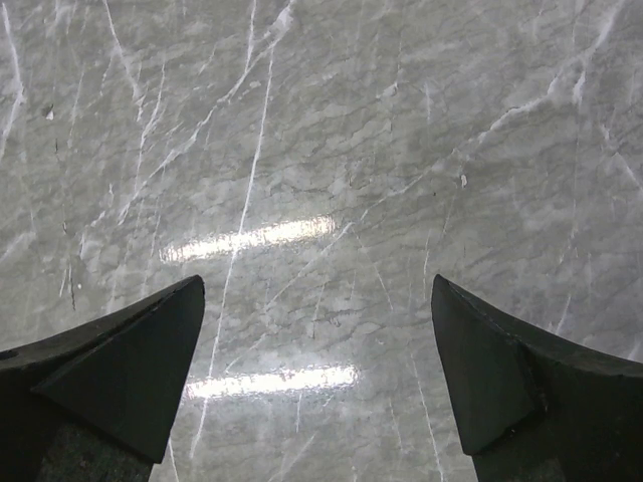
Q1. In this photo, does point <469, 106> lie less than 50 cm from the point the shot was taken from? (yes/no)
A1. yes

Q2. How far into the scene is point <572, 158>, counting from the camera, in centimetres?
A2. 25.3

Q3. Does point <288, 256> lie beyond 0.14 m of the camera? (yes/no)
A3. yes

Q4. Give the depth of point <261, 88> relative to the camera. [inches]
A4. 12.1

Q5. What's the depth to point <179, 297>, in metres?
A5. 0.126

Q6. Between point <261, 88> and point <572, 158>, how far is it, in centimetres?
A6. 22.6

